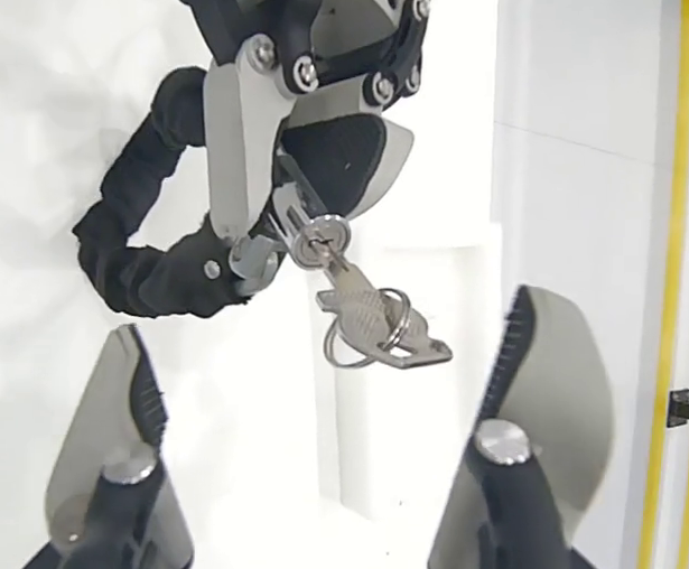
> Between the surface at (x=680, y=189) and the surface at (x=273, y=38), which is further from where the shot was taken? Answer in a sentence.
The surface at (x=680, y=189) lies farther out.
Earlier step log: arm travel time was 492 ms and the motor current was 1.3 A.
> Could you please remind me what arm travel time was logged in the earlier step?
492 ms
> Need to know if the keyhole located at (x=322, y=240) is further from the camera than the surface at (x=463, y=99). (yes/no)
no
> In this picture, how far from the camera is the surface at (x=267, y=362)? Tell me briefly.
About 44.6 centimeters.
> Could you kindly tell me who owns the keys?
I can't tell who owns them from a photo.
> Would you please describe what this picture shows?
A robotic gripper holds a small metal lock with keys in it above a bright white surface, while the two open jaws of another gripper appear in the foreground.
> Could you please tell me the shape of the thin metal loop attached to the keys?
A round ring
